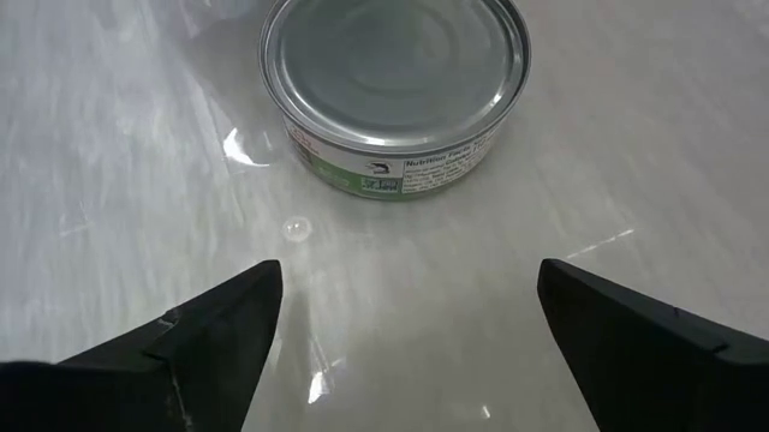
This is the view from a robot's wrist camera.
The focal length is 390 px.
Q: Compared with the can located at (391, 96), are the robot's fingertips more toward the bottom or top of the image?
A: Bottom
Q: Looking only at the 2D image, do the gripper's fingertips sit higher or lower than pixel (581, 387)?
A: Higher
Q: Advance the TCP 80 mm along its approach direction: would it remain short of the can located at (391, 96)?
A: No
